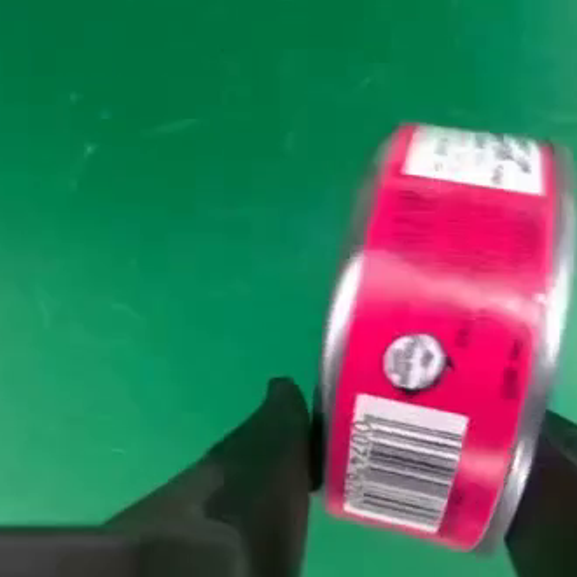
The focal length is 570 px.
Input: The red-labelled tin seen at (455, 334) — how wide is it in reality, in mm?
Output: 30
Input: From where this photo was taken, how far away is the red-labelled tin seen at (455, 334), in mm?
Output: 75
